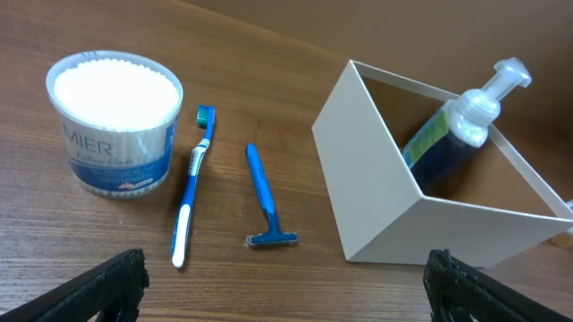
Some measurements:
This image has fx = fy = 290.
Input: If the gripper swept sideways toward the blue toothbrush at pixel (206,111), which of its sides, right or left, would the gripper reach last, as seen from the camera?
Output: left
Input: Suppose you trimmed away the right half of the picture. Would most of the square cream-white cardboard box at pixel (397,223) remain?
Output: no
